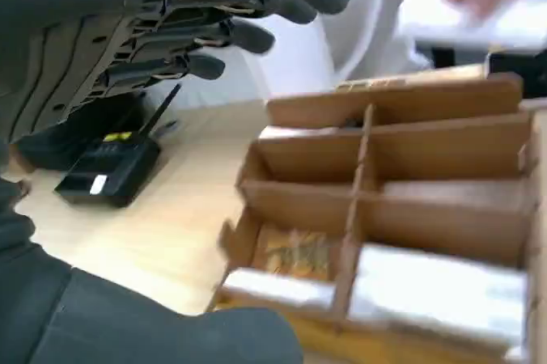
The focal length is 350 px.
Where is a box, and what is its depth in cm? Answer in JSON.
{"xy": [412, 178], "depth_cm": 27.5}
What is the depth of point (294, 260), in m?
0.294
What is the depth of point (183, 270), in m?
0.397
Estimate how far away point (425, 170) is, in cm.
26.6
